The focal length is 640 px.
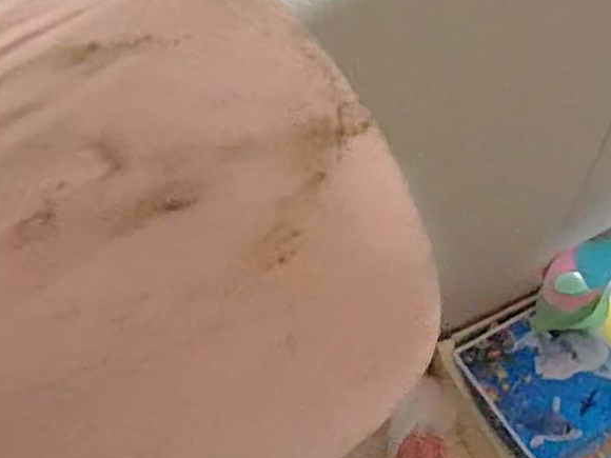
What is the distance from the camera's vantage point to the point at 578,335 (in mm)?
599

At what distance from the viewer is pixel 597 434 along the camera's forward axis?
53.7 centimetres

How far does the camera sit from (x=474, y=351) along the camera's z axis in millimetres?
600

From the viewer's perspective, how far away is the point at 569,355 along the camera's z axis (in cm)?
58.8

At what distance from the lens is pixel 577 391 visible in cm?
56.7

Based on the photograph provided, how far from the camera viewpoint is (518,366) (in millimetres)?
590

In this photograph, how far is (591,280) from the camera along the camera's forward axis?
1.928 ft

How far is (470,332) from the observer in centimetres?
61.0

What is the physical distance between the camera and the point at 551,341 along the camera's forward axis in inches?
23.59
